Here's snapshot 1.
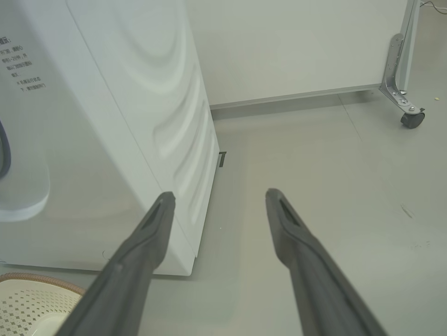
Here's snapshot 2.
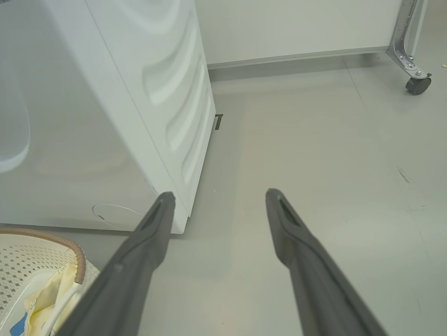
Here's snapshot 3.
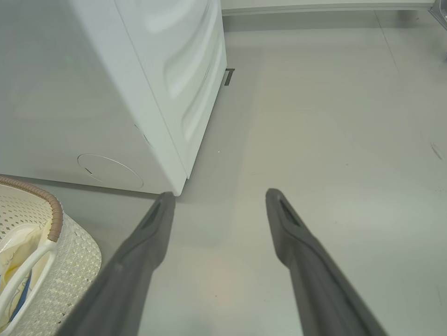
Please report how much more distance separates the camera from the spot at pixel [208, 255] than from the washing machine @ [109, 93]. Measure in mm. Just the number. 141
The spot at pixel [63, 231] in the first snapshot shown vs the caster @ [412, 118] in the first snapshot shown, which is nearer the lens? spot at pixel [63, 231] in the first snapshot shown
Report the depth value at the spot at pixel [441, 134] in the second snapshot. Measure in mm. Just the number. 570
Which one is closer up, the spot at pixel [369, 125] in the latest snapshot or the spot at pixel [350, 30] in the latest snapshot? spot at pixel [369, 125] in the latest snapshot
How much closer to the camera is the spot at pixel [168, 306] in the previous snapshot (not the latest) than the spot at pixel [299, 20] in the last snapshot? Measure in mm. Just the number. 392
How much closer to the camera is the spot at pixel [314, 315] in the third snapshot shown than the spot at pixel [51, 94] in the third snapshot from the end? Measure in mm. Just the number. 146
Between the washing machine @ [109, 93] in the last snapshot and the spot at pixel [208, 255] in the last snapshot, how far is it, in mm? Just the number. 275
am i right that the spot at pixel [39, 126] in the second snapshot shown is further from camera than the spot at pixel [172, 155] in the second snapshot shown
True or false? false
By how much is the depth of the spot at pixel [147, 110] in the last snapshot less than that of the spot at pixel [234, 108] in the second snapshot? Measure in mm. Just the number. 507
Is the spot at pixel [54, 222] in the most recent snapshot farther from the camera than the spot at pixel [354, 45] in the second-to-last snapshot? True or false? false
